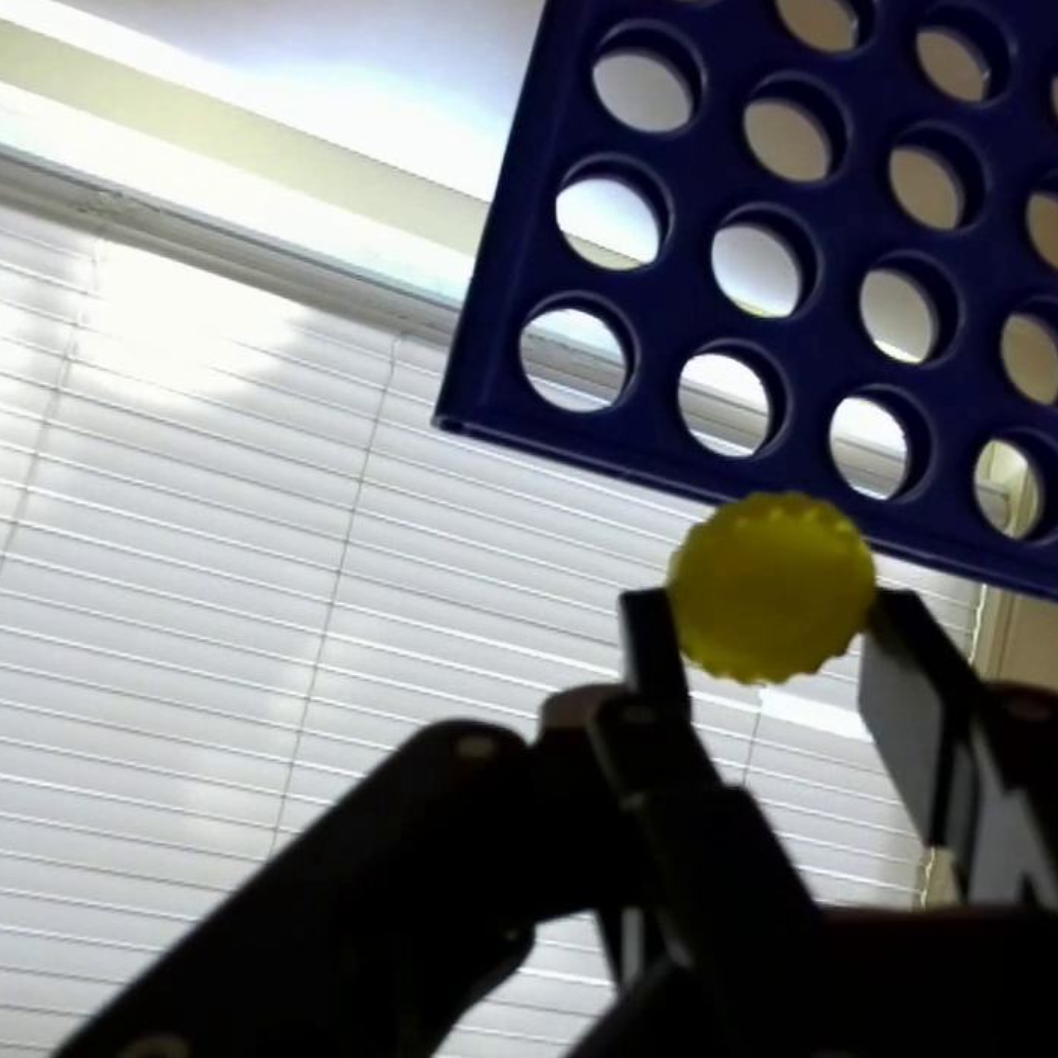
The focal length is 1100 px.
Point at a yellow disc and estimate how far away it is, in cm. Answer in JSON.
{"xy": [773, 577], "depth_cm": 16.0}
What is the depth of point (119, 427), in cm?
70.1
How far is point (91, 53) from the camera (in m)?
0.724
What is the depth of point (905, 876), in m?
0.854
